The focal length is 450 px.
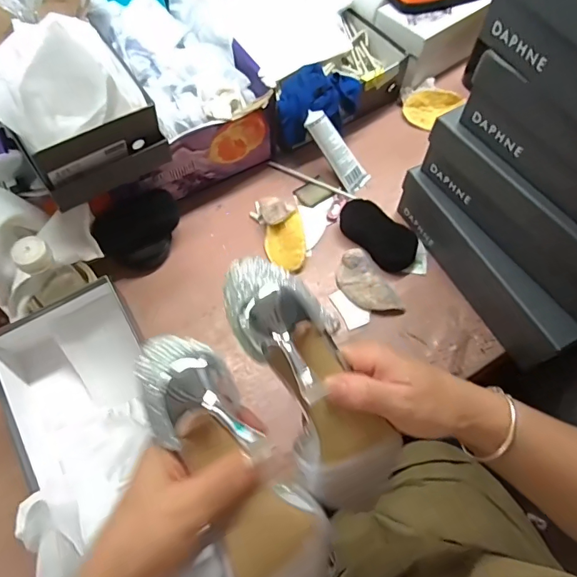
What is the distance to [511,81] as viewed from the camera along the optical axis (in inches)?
18.28

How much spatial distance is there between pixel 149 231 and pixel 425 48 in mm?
580

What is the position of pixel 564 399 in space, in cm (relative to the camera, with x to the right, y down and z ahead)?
(42.2, 16.9, 73.5)

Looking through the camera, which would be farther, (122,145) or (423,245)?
(423,245)

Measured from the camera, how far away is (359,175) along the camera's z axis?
741mm

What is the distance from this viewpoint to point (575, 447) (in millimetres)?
342

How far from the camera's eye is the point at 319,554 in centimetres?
32.0

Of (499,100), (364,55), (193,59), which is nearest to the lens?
(499,100)

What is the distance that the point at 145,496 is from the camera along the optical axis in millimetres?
266

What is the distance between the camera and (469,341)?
630 millimetres

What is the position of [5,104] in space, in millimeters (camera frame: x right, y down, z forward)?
(-297, -194, 440)

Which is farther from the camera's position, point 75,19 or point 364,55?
point 364,55

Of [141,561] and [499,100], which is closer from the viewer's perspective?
[141,561]

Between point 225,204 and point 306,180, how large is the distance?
142 mm

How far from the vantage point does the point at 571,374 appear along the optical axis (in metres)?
0.738

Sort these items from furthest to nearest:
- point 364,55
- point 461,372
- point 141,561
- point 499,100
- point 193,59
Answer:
point 364,55, point 193,59, point 461,372, point 499,100, point 141,561

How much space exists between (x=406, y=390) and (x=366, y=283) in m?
0.352

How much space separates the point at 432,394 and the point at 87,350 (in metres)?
0.425

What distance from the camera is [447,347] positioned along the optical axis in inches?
24.85

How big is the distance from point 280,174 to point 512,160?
365 mm

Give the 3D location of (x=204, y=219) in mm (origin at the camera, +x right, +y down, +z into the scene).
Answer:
(-137, -113, 712)

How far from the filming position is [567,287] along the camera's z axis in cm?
53.0

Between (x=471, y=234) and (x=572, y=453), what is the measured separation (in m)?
0.326
